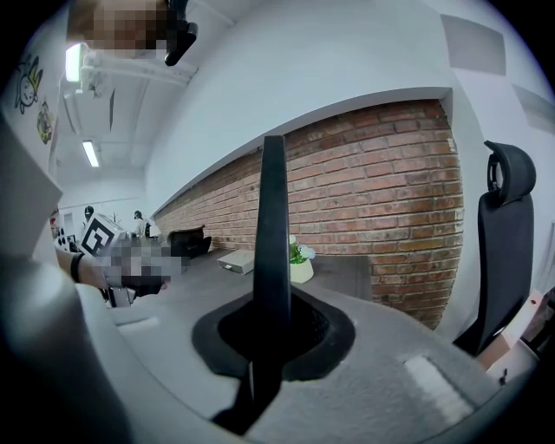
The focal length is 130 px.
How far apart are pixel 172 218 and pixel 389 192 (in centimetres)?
271.2

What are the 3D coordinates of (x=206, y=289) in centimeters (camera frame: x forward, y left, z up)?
(48.6, 30.4, -31.5)

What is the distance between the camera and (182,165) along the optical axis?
1123 mm

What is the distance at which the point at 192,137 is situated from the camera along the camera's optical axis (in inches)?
37.83

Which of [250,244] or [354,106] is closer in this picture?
[354,106]

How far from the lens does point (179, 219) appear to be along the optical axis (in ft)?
5.479

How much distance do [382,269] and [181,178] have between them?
1767mm

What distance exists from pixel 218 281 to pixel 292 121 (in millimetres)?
799

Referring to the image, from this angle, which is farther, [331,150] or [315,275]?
[331,150]

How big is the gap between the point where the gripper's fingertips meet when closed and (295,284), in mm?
407

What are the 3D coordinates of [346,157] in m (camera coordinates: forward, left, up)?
(0.525, -0.313, 0.268)

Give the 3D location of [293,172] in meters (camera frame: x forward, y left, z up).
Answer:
(0.671, -0.087, 0.236)

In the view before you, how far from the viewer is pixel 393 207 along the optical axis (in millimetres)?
453

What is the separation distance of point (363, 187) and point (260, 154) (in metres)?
0.600

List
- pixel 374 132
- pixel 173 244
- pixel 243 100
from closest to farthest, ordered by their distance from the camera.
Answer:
pixel 374 132
pixel 243 100
pixel 173 244

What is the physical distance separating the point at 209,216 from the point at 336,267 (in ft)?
3.752

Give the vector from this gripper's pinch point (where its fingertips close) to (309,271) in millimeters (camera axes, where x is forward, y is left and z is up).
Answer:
(356, -127, -154)

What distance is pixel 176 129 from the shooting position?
1169mm

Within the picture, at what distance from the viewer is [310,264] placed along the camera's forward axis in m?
0.473

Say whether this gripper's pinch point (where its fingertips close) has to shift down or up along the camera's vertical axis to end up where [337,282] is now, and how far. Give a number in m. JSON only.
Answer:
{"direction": "down", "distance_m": 0.178}

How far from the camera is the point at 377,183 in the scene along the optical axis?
1.556 feet

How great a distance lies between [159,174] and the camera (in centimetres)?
174.4

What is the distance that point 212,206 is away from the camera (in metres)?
1.127

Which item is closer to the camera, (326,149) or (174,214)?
(326,149)

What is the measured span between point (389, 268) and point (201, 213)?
1557 millimetres

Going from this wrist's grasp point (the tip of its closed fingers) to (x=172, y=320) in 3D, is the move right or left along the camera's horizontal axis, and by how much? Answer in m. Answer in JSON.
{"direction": "left", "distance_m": 0.339}

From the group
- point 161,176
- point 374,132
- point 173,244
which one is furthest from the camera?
point 161,176
